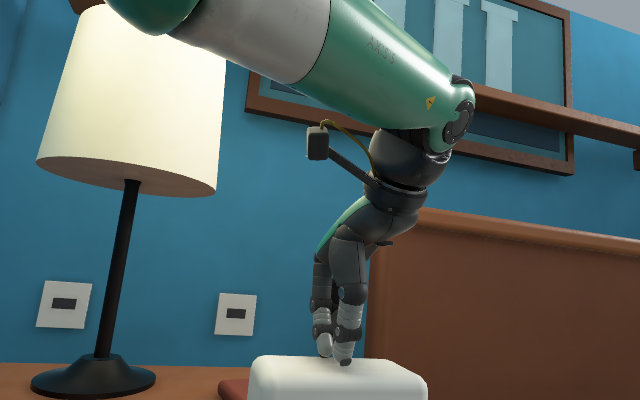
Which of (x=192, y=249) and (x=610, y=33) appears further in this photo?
(x=610, y=33)

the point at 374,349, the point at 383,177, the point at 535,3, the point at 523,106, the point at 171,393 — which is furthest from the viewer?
the point at 535,3

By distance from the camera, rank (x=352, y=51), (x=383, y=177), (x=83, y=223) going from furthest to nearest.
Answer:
(x=83, y=223) > (x=383, y=177) > (x=352, y=51)

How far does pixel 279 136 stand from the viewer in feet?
6.218

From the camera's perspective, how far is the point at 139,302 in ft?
5.280

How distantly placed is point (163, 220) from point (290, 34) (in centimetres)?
162.6

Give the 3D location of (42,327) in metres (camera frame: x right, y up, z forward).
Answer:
(-1.045, -0.480, 1.498)

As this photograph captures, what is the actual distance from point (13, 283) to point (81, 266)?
0.229 meters

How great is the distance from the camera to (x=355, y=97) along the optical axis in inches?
10.43

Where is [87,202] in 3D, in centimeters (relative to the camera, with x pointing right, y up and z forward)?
(-93.9, -1.0, 160.6)

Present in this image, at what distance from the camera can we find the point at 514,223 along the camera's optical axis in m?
1.196

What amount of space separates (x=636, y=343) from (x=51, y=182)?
7.174 ft

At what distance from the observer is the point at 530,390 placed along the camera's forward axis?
1152 mm

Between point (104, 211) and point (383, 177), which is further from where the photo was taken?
point (104, 211)

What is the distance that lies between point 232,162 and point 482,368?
1.274 meters

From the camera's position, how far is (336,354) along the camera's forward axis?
0.417 m

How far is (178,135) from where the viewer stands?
631 millimetres

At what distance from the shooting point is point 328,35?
0.215m

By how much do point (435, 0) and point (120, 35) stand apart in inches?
79.33

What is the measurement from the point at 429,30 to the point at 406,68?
212.5 cm

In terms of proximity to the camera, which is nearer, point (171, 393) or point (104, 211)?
point (171, 393)

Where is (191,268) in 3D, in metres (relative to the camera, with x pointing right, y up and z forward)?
(-0.545, -0.291, 1.688)

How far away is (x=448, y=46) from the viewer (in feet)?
7.118
